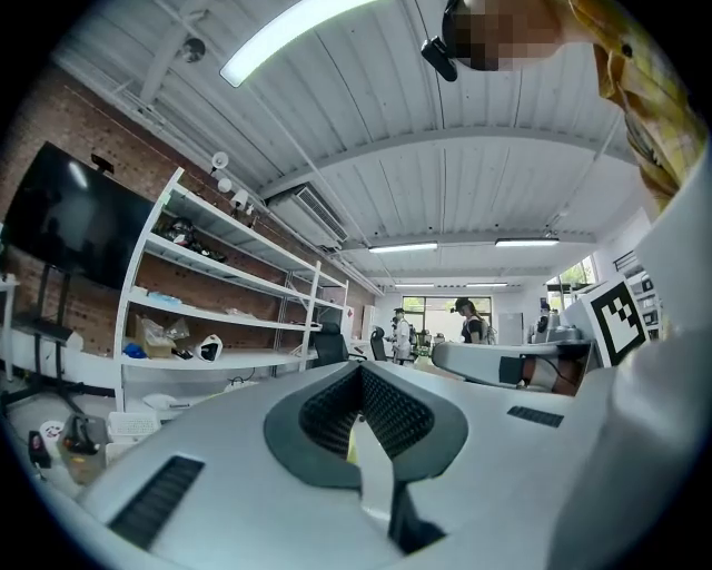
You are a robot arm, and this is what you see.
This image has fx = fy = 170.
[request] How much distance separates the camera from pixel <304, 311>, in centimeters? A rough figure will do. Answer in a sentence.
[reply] Pixel <304, 311> sits 317 cm from the camera.
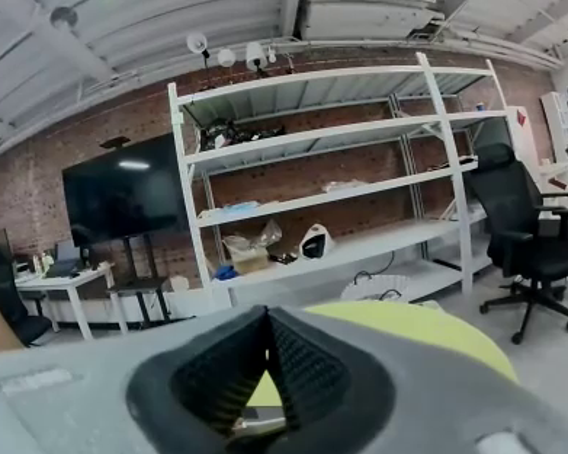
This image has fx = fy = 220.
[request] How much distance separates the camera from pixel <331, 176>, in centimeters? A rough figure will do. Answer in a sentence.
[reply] Pixel <331, 176> sits 209 cm from the camera.
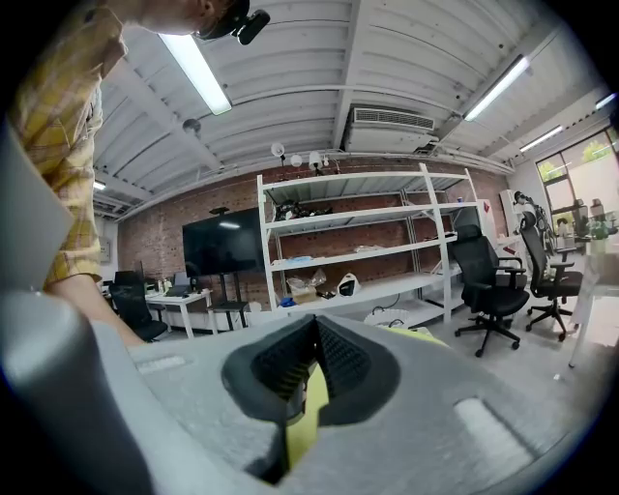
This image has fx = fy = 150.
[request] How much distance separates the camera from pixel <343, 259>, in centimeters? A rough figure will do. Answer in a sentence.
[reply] Pixel <343, 259> sits 142 cm from the camera.
